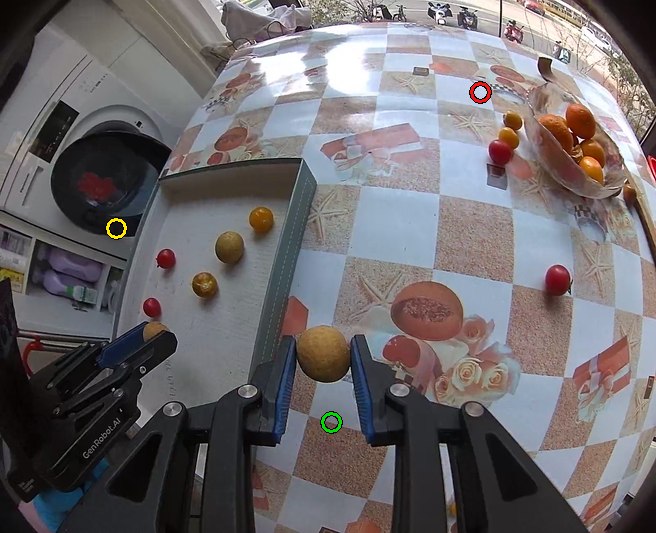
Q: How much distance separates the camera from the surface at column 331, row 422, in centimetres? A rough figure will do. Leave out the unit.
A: 17
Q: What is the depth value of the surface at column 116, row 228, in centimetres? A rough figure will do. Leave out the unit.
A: 67
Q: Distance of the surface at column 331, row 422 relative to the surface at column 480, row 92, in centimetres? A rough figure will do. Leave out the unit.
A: 37
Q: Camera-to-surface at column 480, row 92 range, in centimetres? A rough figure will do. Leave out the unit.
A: 18
